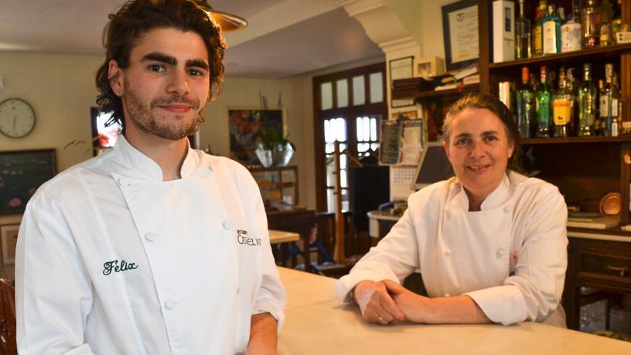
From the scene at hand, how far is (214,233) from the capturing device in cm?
121

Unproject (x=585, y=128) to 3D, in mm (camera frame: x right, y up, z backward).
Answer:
(1360, 245, -2863)

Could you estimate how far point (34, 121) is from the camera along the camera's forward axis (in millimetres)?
6453

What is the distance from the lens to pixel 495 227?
171 centimetres

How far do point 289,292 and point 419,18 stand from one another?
9.03 ft

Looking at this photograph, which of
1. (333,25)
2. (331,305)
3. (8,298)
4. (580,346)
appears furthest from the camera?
(333,25)

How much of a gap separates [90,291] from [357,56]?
5802 mm

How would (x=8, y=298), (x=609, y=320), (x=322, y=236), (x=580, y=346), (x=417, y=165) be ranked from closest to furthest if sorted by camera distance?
(x=580, y=346), (x=8, y=298), (x=609, y=320), (x=417, y=165), (x=322, y=236)

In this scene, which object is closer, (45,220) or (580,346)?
(45,220)

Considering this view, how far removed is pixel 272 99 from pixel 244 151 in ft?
3.08

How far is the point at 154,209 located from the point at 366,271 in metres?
0.76

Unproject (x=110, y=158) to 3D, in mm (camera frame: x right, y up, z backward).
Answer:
(-443, 40, -1220)

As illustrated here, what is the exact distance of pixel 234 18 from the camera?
2504mm

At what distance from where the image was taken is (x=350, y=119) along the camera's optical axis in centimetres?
722

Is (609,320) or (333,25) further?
(333,25)

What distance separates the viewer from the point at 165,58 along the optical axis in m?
1.19

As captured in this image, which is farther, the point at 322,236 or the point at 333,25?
the point at 322,236

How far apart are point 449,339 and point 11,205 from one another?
631cm

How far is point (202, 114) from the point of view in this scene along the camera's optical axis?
1.28 metres

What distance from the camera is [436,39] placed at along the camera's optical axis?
12.9 feet

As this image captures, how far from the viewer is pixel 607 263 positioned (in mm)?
2630

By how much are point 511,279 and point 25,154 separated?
244 inches

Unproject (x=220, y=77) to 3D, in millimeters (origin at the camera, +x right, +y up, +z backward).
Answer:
(-251, 265, -1497)
